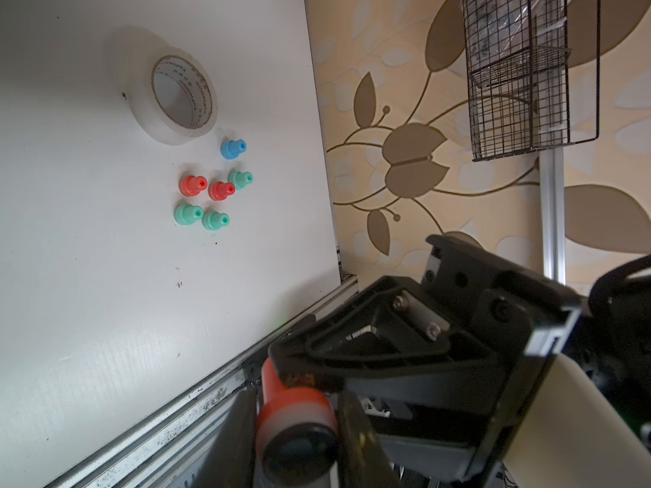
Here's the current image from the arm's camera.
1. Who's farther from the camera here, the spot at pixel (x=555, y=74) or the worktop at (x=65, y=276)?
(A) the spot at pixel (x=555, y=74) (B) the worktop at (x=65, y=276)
A
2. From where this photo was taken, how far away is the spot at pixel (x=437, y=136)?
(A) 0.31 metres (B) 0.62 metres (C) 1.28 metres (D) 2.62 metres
B
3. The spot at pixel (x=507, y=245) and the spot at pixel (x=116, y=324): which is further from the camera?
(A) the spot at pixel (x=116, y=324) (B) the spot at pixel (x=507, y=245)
B
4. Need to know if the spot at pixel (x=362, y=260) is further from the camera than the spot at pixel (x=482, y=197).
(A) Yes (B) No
A
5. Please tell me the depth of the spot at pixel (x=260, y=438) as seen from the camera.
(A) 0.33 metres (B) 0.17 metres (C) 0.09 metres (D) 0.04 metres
C
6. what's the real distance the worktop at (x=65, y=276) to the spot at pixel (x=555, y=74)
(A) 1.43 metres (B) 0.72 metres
B
